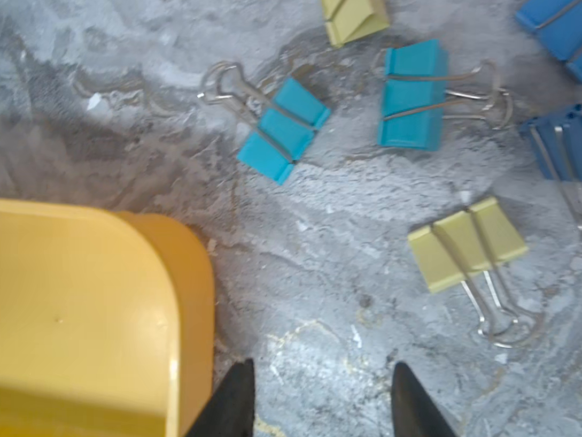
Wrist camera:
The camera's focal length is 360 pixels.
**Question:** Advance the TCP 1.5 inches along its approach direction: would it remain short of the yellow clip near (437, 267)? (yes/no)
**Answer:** yes

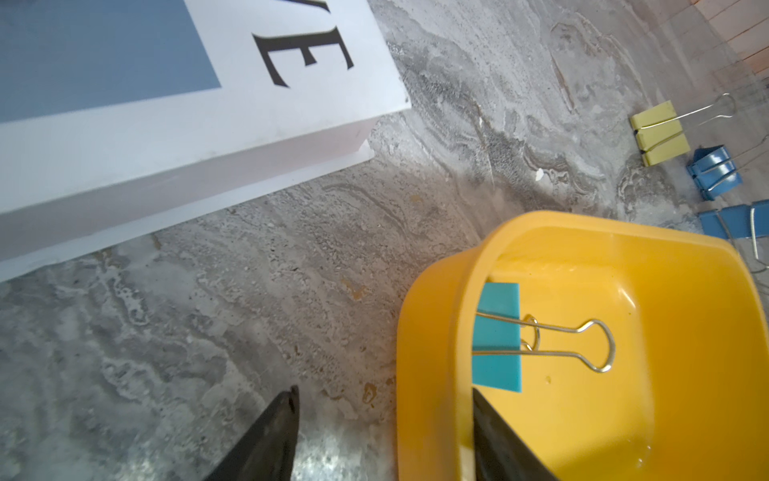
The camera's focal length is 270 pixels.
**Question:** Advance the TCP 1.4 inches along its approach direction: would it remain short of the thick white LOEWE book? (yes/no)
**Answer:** no

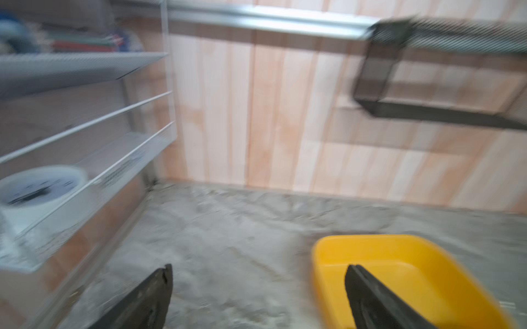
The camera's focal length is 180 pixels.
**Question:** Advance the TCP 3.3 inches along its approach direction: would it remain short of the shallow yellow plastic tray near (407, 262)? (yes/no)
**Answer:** yes

